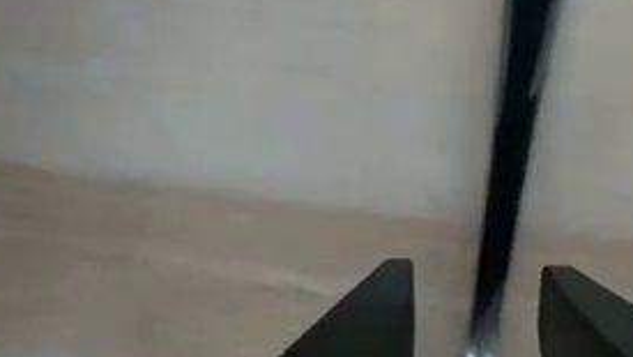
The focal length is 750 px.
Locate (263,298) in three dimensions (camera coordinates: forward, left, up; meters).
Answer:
(0.138, 0.009, -0.022)

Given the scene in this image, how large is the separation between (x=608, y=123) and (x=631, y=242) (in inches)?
0.83

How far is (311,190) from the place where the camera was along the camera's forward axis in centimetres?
13.1

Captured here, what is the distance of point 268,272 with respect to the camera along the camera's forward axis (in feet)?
0.448

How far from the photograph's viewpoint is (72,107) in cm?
13.6

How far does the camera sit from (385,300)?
89mm

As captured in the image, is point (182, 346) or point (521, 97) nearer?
point (521, 97)

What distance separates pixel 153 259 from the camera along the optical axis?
140mm

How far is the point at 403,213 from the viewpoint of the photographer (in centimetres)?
12.8

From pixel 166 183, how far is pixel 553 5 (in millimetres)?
72

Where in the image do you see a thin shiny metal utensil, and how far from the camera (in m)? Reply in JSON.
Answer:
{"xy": [530, 3], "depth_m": 0.115}

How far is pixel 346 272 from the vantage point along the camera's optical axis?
0.438ft

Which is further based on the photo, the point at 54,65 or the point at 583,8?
the point at 54,65

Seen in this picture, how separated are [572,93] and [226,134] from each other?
58mm

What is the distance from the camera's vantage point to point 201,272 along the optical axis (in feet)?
0.457

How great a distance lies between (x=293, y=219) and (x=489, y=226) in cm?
3.4

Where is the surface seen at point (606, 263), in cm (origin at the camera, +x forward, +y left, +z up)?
(12.3, -5.0, -1.5)
